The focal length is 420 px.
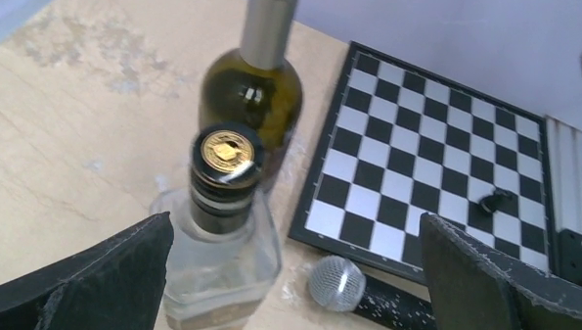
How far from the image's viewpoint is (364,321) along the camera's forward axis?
419 mm

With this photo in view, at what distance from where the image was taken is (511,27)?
0.53m

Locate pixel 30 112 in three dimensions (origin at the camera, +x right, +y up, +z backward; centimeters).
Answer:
(-27.8, 5.7, -46.3)

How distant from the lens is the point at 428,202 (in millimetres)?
484

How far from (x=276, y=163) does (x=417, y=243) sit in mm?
212

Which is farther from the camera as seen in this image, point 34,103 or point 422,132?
point 422,132

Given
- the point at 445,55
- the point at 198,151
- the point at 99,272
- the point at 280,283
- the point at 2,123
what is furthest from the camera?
the point at 445,55

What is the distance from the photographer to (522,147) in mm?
564

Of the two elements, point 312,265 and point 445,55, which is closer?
point 312,265

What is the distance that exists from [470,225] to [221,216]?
38.6 cm

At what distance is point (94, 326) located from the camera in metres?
0.10

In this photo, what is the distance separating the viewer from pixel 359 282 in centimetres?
39.2

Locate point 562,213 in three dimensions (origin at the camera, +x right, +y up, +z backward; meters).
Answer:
(0.364, -0.066, -0.538)

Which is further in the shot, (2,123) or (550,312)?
(2,123)

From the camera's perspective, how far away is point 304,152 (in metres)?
0.51

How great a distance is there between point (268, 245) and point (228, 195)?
8.1 cm

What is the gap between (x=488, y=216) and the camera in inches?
19.29

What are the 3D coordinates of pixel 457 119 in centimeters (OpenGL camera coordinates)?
(22.9, 6.2, -56.3)

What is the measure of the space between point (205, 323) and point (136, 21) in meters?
0.43

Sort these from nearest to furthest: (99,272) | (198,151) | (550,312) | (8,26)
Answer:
(550,312) < (99,272) < (198,151) < (8,26)

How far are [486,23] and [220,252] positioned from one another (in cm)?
50.5

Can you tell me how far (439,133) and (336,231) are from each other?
0.692 ft

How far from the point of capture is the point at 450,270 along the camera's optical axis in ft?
0.37
